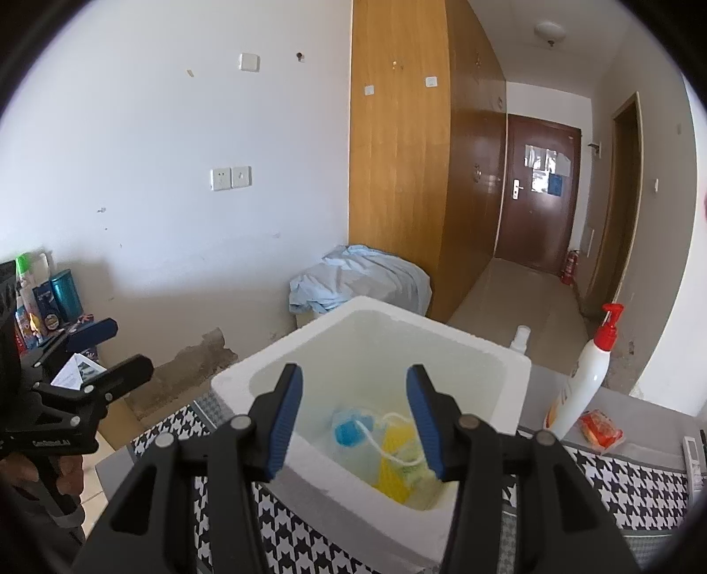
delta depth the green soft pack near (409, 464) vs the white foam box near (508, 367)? 0.050 m
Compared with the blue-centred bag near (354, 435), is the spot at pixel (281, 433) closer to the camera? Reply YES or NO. YES
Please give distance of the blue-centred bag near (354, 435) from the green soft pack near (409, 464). 0.066 m
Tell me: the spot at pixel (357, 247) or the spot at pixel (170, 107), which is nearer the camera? The spot at pixel (170, 107)
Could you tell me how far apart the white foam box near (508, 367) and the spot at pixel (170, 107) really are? 1.127 m
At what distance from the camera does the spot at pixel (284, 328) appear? 1.428 m
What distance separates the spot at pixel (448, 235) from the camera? 1.384 m
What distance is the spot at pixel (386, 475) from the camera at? 0.228 m
